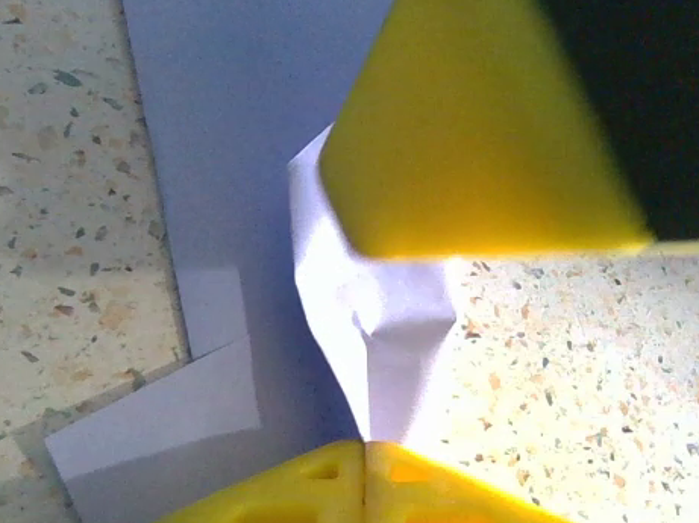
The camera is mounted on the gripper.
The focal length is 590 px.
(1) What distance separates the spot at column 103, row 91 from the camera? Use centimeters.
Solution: I'd say 11.6 cm.
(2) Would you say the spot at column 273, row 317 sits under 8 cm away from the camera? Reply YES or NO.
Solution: NO
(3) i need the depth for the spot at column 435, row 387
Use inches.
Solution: It's roughly 4.6 in from the lens.
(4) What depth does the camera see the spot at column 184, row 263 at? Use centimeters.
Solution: 10.7 cm, roughly.
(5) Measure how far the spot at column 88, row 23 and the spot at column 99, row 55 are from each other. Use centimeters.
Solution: I'd say 0.9 cm.
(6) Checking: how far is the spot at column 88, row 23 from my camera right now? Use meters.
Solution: I'd estimate 0.122 m.
